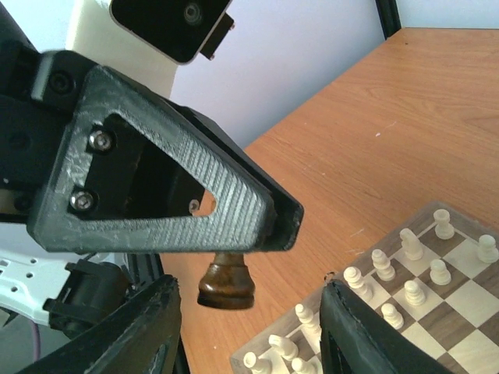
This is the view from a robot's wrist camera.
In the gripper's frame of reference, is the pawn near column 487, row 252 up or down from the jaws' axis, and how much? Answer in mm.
The up/down offset of the pawn near column 487, row 252 from the tool axis, in gripper coordinates, is 102 millimetres down.

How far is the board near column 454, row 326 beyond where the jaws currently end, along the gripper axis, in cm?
10 centimetres forward.

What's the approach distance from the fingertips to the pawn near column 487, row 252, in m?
Something like 0.14 metres.

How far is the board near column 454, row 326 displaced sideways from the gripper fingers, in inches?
Roughly 7 inches to the right for the board near column 454, row 326.

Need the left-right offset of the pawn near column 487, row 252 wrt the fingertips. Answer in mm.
Probably 205 millimetres to the right.

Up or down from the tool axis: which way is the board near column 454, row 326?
To aim directly at the board near column 454, row 326, the end effector must shift, in its own frame, down.

